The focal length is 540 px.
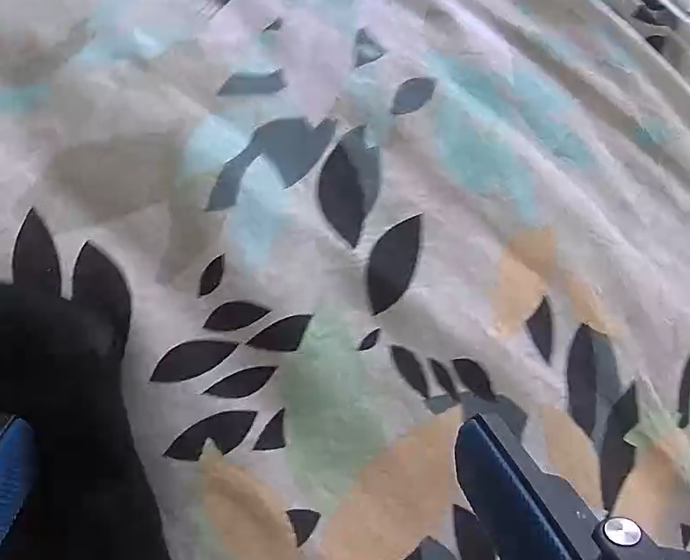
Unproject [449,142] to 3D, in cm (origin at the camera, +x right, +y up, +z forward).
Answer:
(3.8, 4.7, 18.4)

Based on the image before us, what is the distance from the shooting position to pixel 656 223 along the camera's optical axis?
8.02 inches

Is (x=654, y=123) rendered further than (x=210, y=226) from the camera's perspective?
Yes

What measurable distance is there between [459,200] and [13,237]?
5.47 inches

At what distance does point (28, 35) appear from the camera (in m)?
0.158

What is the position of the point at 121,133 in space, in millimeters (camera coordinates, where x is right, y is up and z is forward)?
(-67, 45, 151)

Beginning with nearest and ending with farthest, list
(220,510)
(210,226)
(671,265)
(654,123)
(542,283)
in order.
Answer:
(220,510), (210,226), (542,283), (671,265), (654,123)

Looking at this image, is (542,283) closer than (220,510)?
No

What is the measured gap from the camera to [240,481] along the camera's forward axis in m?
0.126

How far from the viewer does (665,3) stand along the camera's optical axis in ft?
0.969

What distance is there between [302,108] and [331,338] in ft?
0.255

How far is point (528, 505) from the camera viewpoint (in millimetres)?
85

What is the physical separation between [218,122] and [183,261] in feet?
0.161

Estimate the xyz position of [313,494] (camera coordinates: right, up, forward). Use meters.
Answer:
(-0.006, -0.055, 0.130)

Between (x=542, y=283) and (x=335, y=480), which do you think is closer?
(x=335, y=480)

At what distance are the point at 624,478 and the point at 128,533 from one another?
15.5 cm

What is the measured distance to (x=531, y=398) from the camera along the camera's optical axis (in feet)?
0.519

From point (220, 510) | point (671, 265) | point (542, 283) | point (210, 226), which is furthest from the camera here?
point (671, 265)

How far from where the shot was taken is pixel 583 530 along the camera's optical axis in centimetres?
7.6

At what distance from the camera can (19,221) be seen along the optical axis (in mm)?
132

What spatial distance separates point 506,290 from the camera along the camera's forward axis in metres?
0.169

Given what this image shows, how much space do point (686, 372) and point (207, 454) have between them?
180 mm
